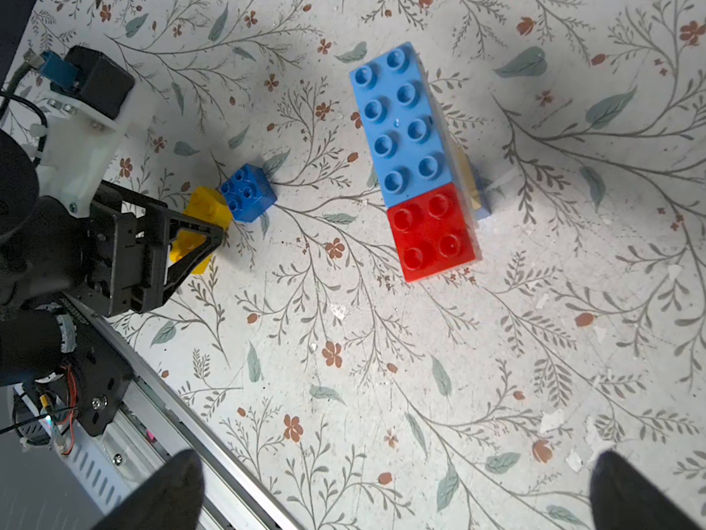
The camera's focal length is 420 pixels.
### Which has the larger depth value, the point at (85, 435) or the point at (211, 300)?
the point at (85, 435)

### Work out which of the point at (622, 17) and the point at (392, 219) is closer to the camera.
the point at (392, 219)

### Estimate the camera's range to the point at (635, 453).
roughly 23.3 cm

### Camera distance of the point at (184, 91)?
roughly 40.1 cm

### how far between the point at (556, 295) and the point at (85, 435)
roughly 43.9 cm

### camera to the point at (556, 295) distance pls
roughly 25.3 cm

